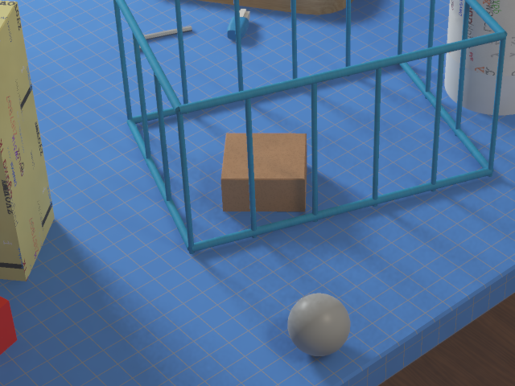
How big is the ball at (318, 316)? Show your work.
Real size ≈ 4.2 cm
Opposite edges: (318, 293), (318, 355)
Apparent size = 355 − 293 = 62 px
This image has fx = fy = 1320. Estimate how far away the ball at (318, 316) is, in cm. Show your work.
Distance from the camera = focal length × real size / apparent size = 1320 × 4.2 / 62 = 89.4 cm
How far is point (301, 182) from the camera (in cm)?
101.0
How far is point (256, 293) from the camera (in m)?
0.960
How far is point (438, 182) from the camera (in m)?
1.040
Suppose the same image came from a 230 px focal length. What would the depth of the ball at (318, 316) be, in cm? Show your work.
Distance from the camera = focal length × real size / apparent size = 230 × 4.2 / 62 = 15.6 cm
